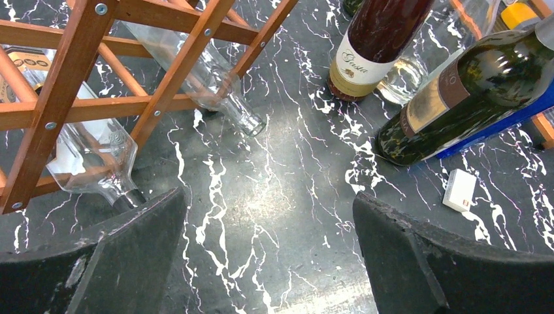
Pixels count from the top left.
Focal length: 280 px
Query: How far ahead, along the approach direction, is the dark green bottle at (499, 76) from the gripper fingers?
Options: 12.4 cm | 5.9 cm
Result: 12.4 cm
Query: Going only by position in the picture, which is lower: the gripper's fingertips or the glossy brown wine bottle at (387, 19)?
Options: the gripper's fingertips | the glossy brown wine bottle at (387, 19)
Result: the gripper's fingertips
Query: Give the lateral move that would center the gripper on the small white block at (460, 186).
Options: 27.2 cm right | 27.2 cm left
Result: 27.2 cm right
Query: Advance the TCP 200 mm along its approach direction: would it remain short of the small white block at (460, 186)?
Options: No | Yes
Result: No
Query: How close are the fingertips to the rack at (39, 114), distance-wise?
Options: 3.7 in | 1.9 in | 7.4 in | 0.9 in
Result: 7.4 in
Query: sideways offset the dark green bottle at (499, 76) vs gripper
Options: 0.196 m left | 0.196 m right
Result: 0.196 m right
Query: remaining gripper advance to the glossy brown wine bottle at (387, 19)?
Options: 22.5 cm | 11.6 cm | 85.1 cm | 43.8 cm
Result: 22.5 cm
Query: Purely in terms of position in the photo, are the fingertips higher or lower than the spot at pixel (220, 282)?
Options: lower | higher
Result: higher
